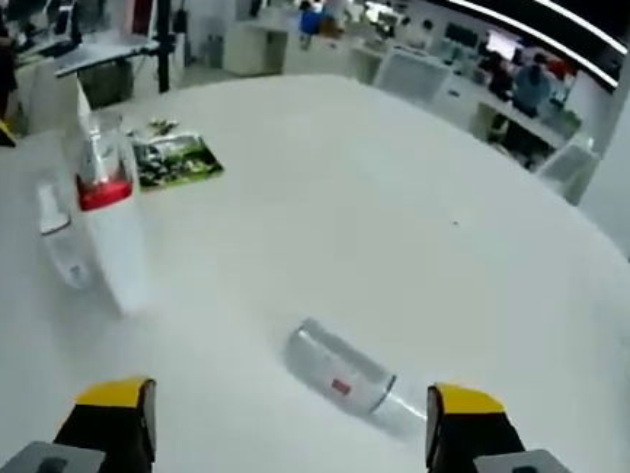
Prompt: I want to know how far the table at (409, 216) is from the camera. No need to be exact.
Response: It's about 42 cm away.

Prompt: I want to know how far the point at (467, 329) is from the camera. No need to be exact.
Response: It's about 29 cm away.

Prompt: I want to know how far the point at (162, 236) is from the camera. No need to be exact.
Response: It's about 30 cm away.

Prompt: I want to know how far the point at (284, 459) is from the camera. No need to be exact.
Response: It's about 17 cm away.

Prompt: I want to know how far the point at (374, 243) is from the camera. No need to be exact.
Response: It's about 36 cm away.

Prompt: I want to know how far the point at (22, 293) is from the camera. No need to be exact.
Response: It's about 20 cm away.

